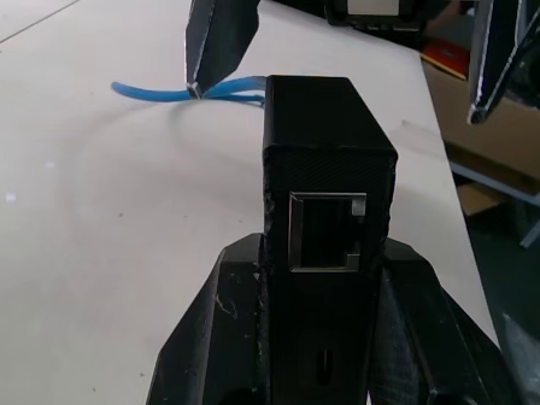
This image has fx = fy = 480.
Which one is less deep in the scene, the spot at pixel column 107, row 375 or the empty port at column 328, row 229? Of the two, the spot at pixel column 107, row 375 and the empty port at column 328, row 229, the one nearest the camera is the empty port at column 328, row 229.
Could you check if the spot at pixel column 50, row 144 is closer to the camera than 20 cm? No.
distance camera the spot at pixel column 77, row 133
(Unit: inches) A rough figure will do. The range from the camera to the spot at pixel column 77, row 133 is 12 in.
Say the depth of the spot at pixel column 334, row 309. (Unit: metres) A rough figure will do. The spot at pixel column 334, row 309 sits 0.08 m from the camera.
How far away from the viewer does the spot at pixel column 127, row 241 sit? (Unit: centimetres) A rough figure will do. The distance between the lens and the spot at pixel column 127, row 241 is 25 cm.
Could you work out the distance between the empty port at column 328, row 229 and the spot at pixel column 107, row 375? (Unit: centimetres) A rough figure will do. The straight-line distance between the empty port at column 328, row 229 and the spot at pixel column 107, row 375 is 16 cm.
